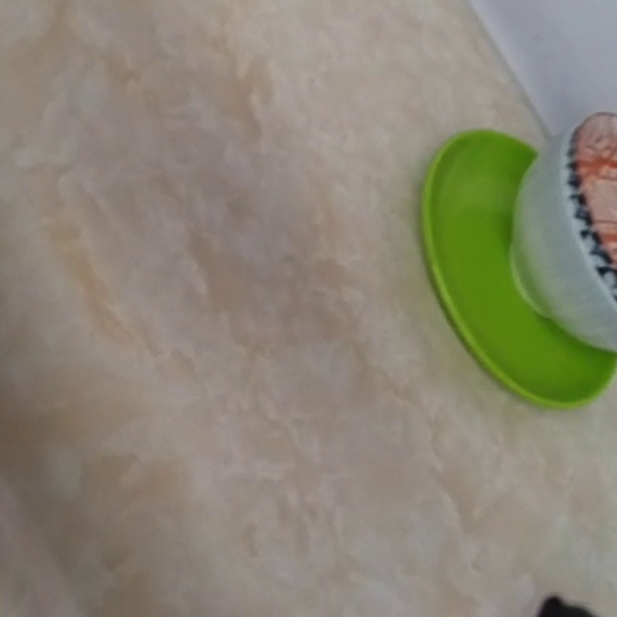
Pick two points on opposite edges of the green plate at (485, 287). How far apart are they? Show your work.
True size ≈ 14.4 cm
Edges: (451, 137), (560, 408)
Size in the image = √((560 - 451)² + (408 - 137)²) = 292 px
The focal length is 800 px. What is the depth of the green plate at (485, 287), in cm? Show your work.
Depth = focal length × true size / size in the image = 800 × 14.4 / 292 = 39.5 cm
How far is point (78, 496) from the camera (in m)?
0.254
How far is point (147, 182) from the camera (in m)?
0.317
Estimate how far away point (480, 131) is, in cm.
41.2
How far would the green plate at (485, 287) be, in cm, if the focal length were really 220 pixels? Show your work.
Depth = focal length × true size / size in the image = 220 × 14.4 / 292 = 10.8 cm
